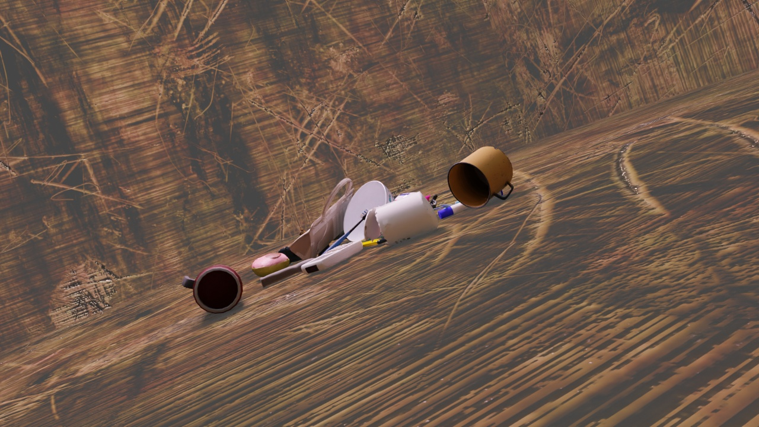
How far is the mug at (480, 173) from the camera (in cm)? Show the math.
Endpoints: (447, 176), (512, 176)
Real size ~ 13.1 cm
Size in the image = 512 - 447 = 65 px
Focal length ~ 540 px
Distance = focal length * real size / size in the image = 540 * 13.1 / 65 = 108.8 cm
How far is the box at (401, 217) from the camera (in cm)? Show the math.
Endpoints: (364, 237), (435, 211)
Real size ~ 14.0 cm
Size in the image = sqrt((435 - 364)**2 + (237 - 211)**2) = 76 px
Distance = focal length * real size / size in the image = 540 * 14.0 / 76 = 99.5 cm
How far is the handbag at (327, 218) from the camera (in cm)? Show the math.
Endpoints: (352, 180), (293, 253)
Real size ~ 21.2 cm
Size in the image = sqrt((352 - 293)**2 + (253 - 180)**2) = 94 px
Distance = focal length * real size / size in the image = 540 * 21.2 / 94 = 121.8 cm
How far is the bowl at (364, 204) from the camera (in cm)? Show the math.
Endpoints: (387, 187), (348, 238)
Real size ~ 14.4 cm
Size in the image = sqrt((387 - 348)**2 + (238 - 187)**2) = 64 px
Distance = focal length * real size / size in the image = 540 * 14.4 / 64 = 121.5 cm
